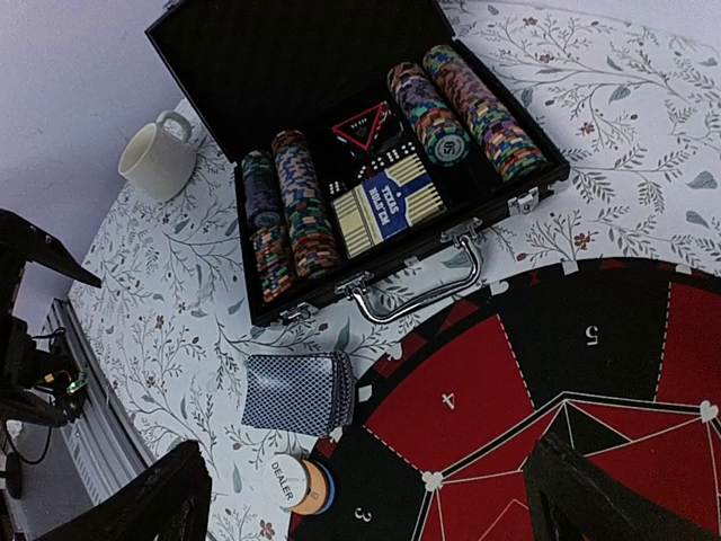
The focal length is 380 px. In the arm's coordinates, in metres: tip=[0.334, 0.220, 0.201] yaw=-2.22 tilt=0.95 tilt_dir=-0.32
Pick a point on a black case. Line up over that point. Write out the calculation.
Black case: at (264, 68)
Going straight down, the gripper lands at: (474, 441)
Error right in the picture ~ -0.154 m
Error up in the picture ~ 0.374 m
Picture right, in the arm's axes = (cos(yaw), sin(yaw)) = (cos(-2.22), sin(-2.22)) = (-0.605, -0.797)
Picture up, in the arm's axes = (-sin(yaw), cos(yaw)) = (0.797, -0.605)
Move = error right * picture right + error up * picture up = -0.154 * (-0.605, -0.797) + 0.374 * (0.797, -0.605) = (0.391, -0.104) m
New position = tip + move = (0.334, 0.220) + (0.391, -0.104) = (0.725, 0.116) m
Length of the move = sqrt(0.391**2 + (-0.104)**2) = 0.405 m
Already lined up (within 0.02 m)? 0.405 >= 0.02, so no
